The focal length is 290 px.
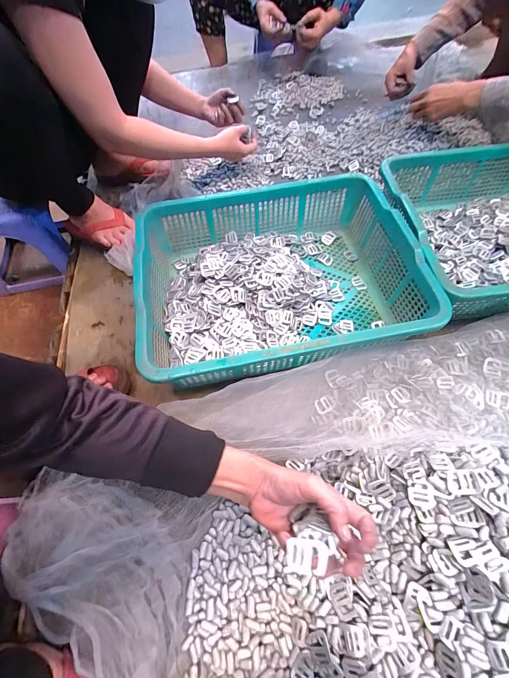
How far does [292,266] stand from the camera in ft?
1.978

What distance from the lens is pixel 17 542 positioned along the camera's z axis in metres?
0.365

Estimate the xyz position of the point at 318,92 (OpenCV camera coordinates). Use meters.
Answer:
(0.249, -0.957, 1.139)

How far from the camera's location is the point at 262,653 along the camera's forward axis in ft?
1.113

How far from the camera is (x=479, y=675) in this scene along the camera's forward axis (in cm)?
27.3

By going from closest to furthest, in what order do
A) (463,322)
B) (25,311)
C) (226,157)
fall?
(463,322) → (226,157) → (25,311)

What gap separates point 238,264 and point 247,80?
3.522 ft

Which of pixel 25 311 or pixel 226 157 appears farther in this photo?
pixel 25 311

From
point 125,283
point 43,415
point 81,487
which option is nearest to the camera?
point 43,415

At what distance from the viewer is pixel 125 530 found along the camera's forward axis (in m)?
0.392

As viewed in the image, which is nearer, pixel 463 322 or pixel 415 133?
pixel 463 322

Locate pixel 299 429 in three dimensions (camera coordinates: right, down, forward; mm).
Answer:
(59, 119, 388)

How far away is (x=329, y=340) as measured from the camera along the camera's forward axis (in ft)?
1.391

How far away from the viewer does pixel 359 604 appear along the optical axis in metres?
0.338

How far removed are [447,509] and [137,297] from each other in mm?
496

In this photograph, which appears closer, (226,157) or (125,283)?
(125,283)

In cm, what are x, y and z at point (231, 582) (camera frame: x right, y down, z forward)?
(-2.9, 30.7, 37.0)

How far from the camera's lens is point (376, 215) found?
596 millimetres

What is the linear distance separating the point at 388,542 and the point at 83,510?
39.8 centimetres

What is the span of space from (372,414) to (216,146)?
659 millimetres

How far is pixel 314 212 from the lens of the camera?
0.674 m

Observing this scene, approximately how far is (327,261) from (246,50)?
5.586ft

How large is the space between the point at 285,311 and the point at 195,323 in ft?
0.562
